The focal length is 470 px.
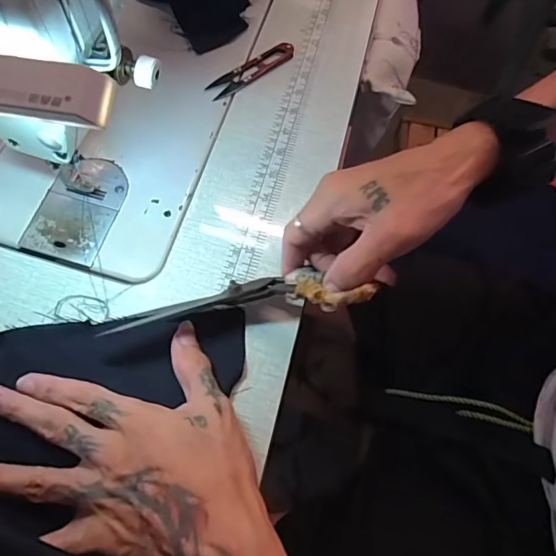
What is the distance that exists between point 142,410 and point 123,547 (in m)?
0.070

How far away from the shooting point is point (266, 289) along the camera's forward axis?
0.331 metres

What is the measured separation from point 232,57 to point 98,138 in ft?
0.534

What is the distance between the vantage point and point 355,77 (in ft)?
1.571

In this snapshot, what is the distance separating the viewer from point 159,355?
333 millimetres

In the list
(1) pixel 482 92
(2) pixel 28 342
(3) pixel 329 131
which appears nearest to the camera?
(2) pixel 28 342

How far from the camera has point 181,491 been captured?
269 mm

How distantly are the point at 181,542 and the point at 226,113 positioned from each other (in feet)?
1.106

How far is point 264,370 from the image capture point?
0.342 m

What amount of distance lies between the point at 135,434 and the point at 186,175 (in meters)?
0.214

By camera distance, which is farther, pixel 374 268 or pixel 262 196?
pixel 262 196

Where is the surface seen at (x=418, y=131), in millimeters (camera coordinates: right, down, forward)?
(264, -284, 889)

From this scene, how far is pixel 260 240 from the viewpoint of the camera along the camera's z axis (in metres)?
0.381

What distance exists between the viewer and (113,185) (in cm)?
38.6

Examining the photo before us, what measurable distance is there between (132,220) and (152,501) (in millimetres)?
207

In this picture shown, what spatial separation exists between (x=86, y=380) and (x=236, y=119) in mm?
260

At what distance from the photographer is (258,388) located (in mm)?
338

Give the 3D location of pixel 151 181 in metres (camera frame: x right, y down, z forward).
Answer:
(-0.112, -0.085, 0.393)

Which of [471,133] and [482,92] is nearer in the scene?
[471,133]

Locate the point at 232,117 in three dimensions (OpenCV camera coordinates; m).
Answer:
(-0.044, -0.154, 0.426)

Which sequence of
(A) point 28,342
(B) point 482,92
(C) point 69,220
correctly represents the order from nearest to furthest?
(A) point 28,342, (C) point 69,220, (B) point 482,92

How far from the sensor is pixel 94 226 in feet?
1.215
